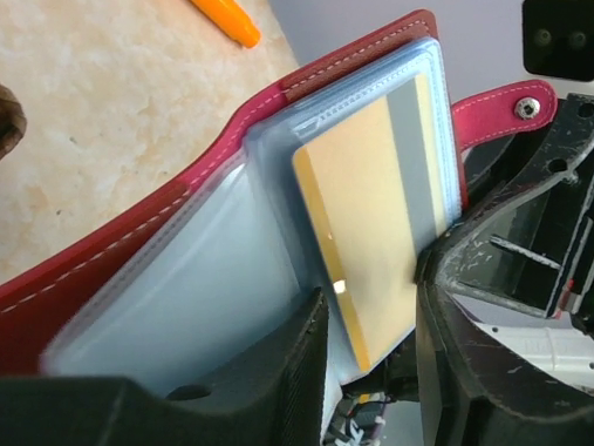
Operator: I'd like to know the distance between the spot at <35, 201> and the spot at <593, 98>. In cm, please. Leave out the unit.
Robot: 35.8
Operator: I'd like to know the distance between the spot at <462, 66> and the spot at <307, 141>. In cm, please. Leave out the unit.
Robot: 61.2
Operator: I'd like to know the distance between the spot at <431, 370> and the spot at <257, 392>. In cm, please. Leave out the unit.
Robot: 5.5
